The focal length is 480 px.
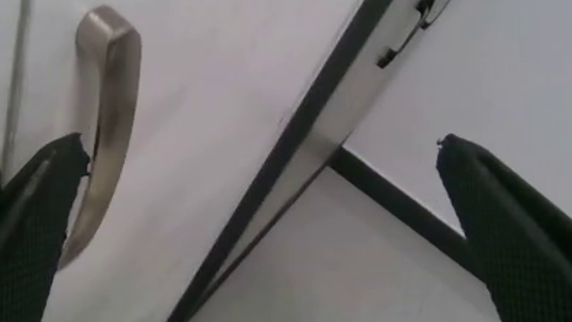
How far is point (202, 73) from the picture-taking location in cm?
24.8

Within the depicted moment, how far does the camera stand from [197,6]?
0.663 ft

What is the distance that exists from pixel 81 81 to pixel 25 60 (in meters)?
0.03

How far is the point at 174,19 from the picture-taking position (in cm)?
19.0

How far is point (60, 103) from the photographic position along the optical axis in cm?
14.4

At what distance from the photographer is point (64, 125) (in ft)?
0.50

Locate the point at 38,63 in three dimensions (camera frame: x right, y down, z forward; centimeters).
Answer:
(-7.1, -2.8, 12.7)

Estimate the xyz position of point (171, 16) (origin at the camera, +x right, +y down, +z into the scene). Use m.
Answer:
(-0.047, -0.058, 0.187)

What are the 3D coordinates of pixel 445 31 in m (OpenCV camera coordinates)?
(0.329, -0.273, 1.044)

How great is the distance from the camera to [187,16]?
7.81 inches

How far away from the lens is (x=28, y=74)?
125 mm

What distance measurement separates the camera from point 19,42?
0.12m

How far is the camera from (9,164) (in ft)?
0.45
